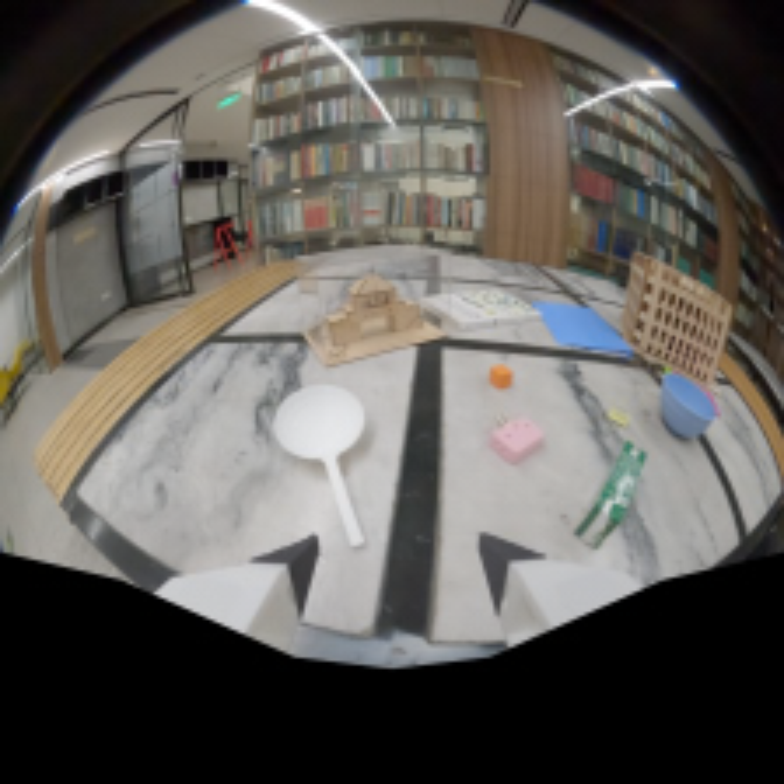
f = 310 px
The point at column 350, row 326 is 4.3cm above the work surface.
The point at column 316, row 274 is 16.6cm above the work surface.
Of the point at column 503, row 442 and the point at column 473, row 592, the point at column 503, row 442 is higher.
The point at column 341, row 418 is 2.3cm above the work surface.
